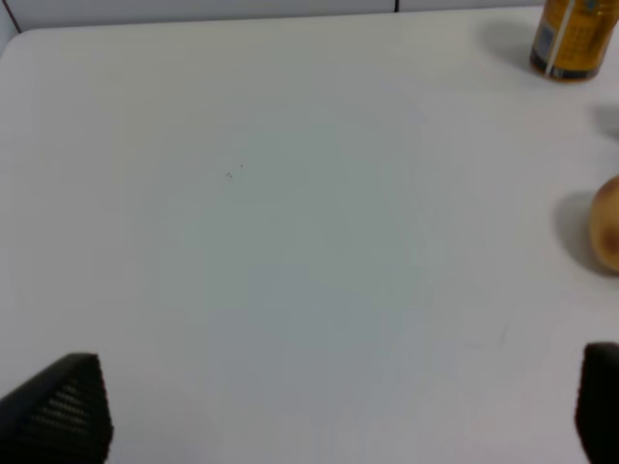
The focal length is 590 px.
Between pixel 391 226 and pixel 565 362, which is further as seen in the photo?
pixel 391 226

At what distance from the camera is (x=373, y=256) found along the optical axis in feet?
1.42

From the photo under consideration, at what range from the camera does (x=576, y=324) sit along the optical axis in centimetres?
39.1

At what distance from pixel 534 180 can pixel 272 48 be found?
0.30m

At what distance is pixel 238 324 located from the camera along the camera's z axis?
1.303 ft

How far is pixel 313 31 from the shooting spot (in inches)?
24.97

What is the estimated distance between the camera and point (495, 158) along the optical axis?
0.50 meters

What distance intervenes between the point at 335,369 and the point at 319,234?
0.11 meters

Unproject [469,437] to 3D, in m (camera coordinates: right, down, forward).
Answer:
(0.093, 0.121, 0.342)

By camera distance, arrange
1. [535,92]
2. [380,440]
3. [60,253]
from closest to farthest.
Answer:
[380,440], [60,253], [535,92]

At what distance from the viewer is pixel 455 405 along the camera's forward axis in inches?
13.98

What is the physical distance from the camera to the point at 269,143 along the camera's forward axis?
518 millimetres

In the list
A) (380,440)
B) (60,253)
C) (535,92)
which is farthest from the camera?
(535,92)

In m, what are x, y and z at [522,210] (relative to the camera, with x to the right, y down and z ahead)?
(0.166, -0.014, 0.459)

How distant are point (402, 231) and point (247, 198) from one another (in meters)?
0.13

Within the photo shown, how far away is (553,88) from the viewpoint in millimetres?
556

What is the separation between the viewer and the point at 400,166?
1.620 ft

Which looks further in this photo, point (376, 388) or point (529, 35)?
point (529, 35)

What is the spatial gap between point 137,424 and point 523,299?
263 millimetres

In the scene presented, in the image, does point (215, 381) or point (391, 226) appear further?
point (391, 226)

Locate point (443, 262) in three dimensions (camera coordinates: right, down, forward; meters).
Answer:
(0.098, 0.024, 0.427)

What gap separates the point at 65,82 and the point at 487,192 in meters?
0.42

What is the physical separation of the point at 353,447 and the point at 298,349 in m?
0.07
